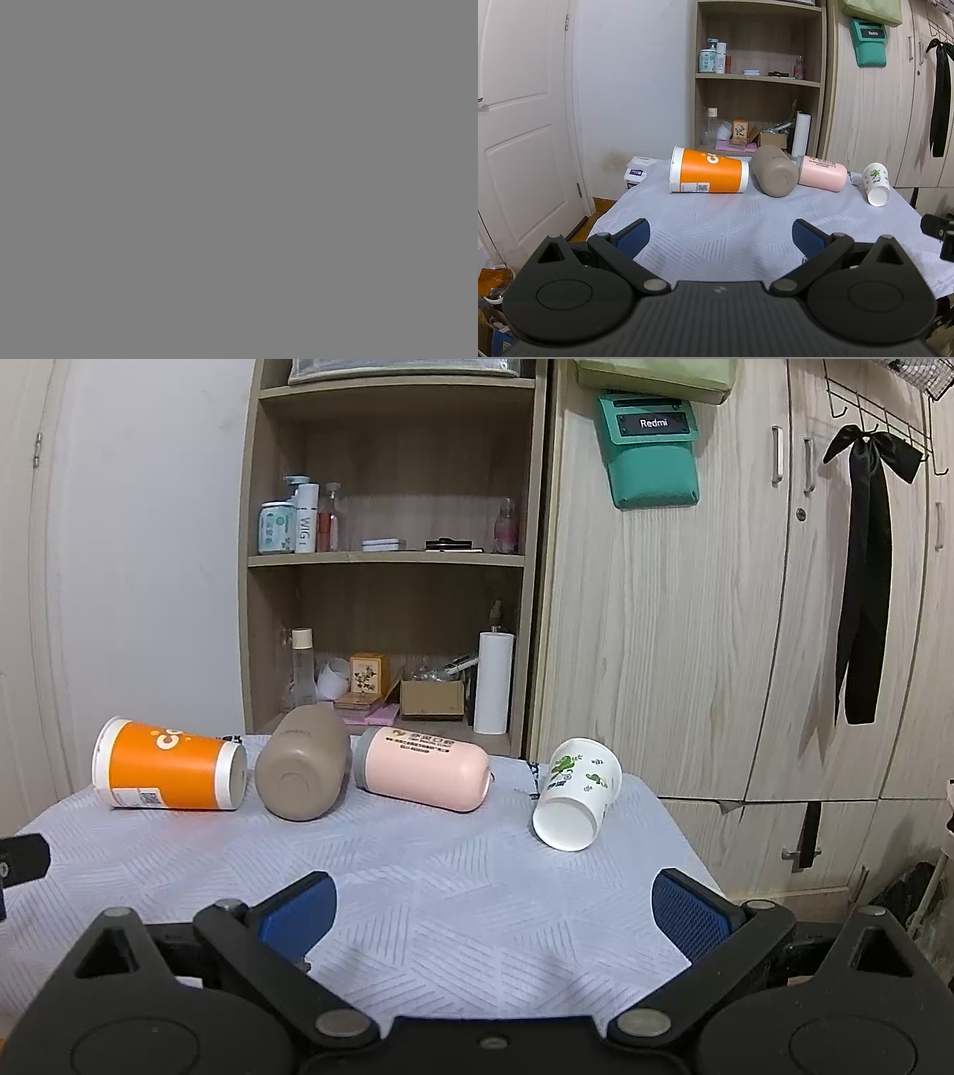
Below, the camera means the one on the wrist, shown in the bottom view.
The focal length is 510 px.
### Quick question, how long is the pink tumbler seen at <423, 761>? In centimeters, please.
12.8 centimeters.

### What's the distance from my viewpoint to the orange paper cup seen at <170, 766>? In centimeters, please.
37.8 centimeters.

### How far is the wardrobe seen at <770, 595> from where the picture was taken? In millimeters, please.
710 millimeters.

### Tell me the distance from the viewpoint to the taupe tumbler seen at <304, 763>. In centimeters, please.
39.1 centimeters.

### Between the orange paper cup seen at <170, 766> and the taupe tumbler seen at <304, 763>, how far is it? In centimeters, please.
12.8 centimeters.

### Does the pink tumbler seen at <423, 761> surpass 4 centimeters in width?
Yes.

